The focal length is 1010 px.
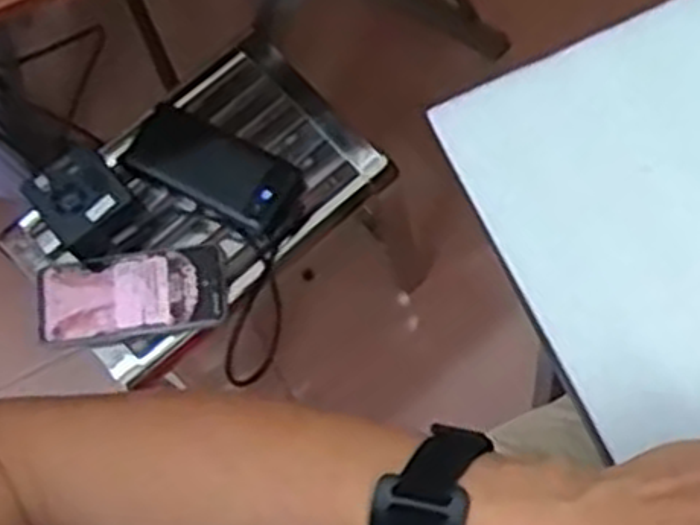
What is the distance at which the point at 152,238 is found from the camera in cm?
97.4

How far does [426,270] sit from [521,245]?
0.823m

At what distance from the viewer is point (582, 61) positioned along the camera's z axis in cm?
45.7

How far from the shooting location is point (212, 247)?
964 mm

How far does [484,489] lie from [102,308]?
63.9 cm

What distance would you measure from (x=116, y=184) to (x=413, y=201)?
426mm

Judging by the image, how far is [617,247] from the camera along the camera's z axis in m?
0.430

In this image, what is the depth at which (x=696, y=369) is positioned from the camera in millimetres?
407

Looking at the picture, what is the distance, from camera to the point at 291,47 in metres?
1.376

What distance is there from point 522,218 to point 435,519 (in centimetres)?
14.2

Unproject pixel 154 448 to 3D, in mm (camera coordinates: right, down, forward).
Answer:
(-74, 71, 396)

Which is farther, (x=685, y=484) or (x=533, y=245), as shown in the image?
(x=533, y=245)

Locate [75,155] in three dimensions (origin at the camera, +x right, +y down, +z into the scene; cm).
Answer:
(-24.3, -9.3, 97.0)

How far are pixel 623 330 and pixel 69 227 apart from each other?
64.0 centimetres

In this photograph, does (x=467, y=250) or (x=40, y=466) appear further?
(x=467, y=250)

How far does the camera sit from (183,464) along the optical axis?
39.4 cm

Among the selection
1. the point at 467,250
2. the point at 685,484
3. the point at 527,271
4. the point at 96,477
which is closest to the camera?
the point at 685,484

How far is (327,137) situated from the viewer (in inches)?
39.14

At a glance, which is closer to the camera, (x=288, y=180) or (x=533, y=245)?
(x=533, y=245)

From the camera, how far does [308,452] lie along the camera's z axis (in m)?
0.395

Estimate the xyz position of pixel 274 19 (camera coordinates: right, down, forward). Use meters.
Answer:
(-0.072, -0.242, 1.063)

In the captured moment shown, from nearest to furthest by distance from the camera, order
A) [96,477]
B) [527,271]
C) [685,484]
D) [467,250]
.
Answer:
1. [685,484]
2. [96,477]
3. [527,271]
4. [467,250]

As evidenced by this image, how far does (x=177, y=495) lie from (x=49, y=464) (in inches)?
1.91
